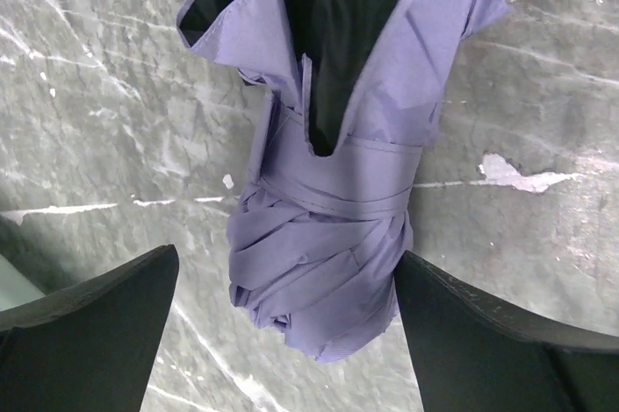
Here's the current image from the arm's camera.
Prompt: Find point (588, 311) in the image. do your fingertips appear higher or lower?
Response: Higher.

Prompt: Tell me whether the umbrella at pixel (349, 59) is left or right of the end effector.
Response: Right.

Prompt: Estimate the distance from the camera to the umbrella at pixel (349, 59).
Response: About 4.2 inches.

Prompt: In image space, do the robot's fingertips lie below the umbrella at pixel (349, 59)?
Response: Yes.

